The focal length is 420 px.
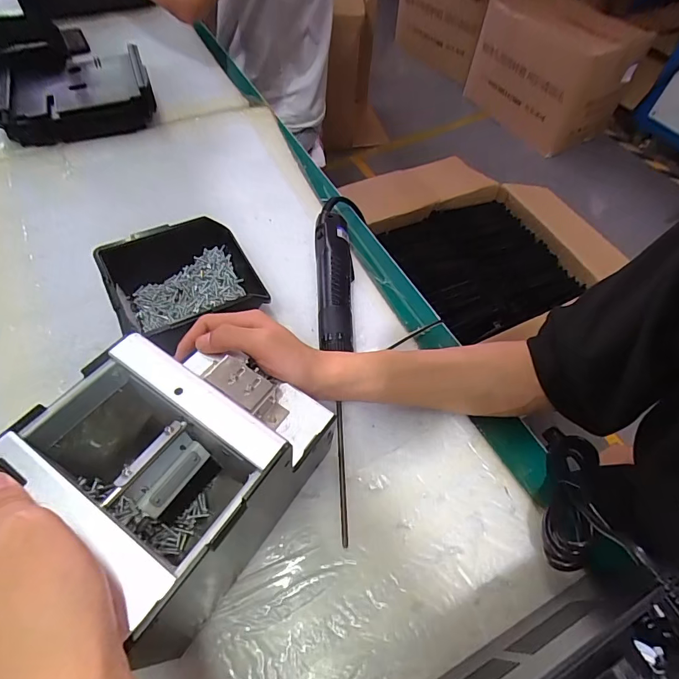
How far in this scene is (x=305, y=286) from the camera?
0.48 metres

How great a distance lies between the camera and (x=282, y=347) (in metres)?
0.32

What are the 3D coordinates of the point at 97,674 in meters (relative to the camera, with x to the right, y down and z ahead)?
(-0.082, 0.114, 0.141)

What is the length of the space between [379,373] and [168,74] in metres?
0.78

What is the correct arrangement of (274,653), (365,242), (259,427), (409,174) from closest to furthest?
(259,427) → (274,653) → (365,242) → (409,174)

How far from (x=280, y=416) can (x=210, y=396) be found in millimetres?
77

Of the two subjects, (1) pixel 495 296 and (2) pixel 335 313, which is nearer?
(2) pixel 335 313

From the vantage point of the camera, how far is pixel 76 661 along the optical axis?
0.14 metres

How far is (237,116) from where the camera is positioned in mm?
639

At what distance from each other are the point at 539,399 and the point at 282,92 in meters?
0.88

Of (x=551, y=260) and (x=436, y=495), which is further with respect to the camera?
(x=551, y=260)

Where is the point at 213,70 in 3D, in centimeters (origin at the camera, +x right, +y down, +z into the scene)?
(-21.9, -46.8, 72.9)

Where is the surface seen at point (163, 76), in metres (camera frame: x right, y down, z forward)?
(-0.338, -0.506, 0.807)

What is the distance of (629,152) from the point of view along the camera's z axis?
187.9cm

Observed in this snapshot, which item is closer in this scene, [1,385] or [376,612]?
[376,612]

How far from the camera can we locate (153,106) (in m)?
0.60

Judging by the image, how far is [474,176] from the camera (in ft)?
4.14

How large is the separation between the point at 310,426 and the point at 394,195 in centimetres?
104.2

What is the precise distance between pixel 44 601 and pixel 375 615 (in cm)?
23.6

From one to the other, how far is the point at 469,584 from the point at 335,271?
0.31 m

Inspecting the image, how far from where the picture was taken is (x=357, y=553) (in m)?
0.33

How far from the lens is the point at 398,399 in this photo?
1.208 ft

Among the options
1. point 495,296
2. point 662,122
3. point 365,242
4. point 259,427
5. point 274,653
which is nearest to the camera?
point 259,427
